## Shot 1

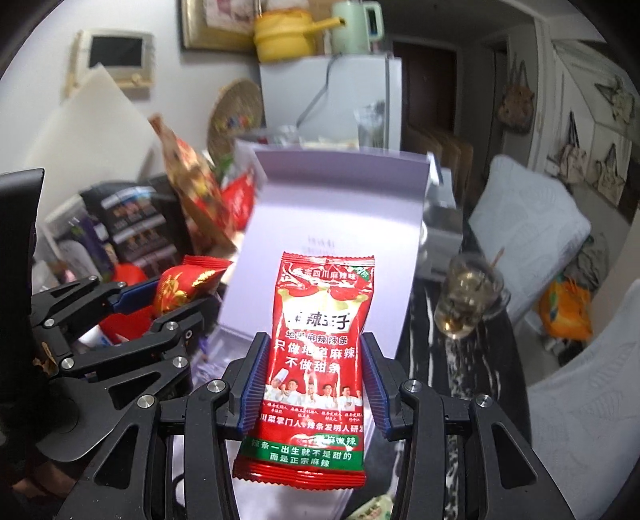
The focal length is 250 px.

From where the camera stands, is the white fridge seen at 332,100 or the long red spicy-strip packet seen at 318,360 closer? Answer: The long red spicy-strip packet is in front.
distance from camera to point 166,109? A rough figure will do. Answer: I'd say 435 millimetres.
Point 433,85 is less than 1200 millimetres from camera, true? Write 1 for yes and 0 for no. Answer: 0
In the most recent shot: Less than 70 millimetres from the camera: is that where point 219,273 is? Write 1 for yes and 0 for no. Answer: 0
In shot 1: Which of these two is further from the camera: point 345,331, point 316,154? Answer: It's point 316,154.
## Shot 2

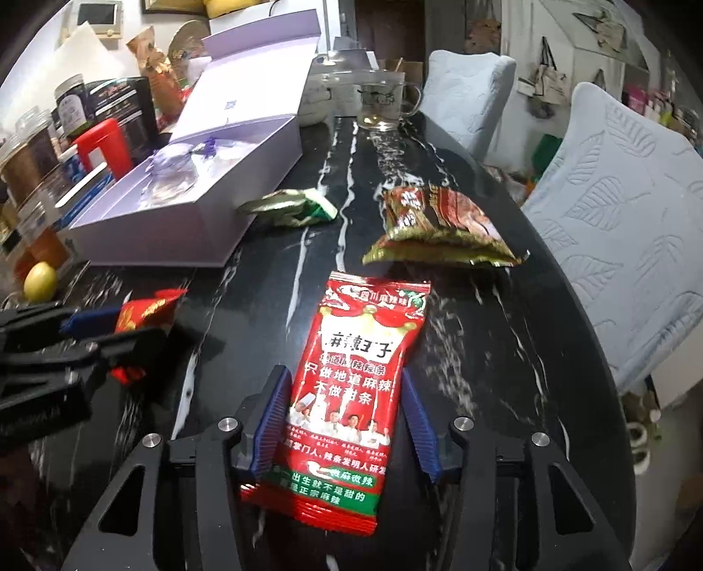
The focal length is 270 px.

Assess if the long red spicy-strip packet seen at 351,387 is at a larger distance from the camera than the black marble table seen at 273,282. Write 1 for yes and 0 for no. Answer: 0
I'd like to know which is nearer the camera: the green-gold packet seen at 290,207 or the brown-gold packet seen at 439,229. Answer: That would be the brown-gold packet.
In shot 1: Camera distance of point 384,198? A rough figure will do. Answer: Roughly 282 millimetres from the viewpoint.
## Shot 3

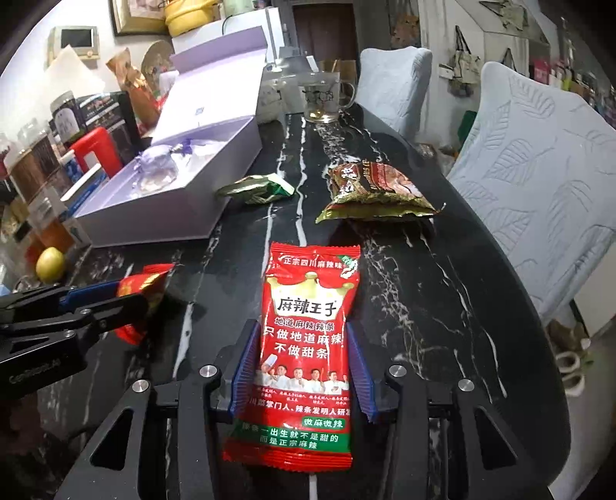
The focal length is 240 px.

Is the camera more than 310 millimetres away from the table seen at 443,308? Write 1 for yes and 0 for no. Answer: 0
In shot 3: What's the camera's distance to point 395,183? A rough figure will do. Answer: Close to 178 millimetres.
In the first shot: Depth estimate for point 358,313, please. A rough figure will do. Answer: Roughly 126 millimetres.
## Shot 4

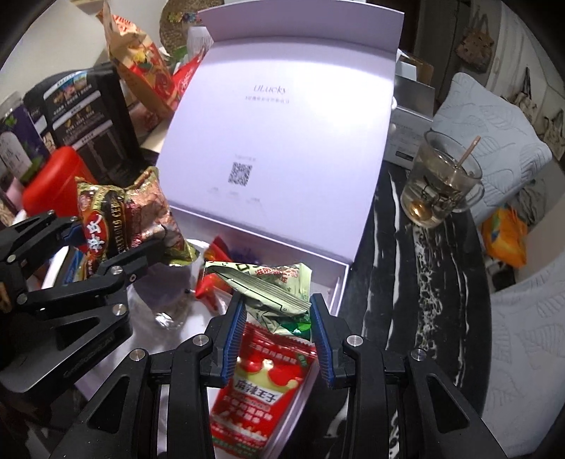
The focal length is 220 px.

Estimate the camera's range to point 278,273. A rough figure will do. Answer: 109 millimetres or so.
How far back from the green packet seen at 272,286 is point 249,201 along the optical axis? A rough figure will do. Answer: Looks like 75 millimetres.
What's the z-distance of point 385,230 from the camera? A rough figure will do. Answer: Point 385,230 sits about 249 millimetres away.
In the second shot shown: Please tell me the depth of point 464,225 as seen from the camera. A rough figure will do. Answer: Maybe 148 millimetres.
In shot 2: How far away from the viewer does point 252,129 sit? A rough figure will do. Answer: Estimated at 297 millimetres.
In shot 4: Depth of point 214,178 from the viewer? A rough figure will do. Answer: Somewhere near 188 millimetres.
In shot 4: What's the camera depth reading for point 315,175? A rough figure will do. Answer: 166 millimetres.
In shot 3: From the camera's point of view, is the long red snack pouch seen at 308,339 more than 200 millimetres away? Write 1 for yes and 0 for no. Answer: 0
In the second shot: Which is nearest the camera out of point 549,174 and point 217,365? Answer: Point 217,365 is closer to the camera.
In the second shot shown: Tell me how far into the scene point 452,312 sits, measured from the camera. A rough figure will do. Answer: 151 millimetres from the camera.
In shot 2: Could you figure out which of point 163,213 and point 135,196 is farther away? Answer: Probably point 135,196.
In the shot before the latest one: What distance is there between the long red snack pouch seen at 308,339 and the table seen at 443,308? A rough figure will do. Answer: roughly 94 millimetres
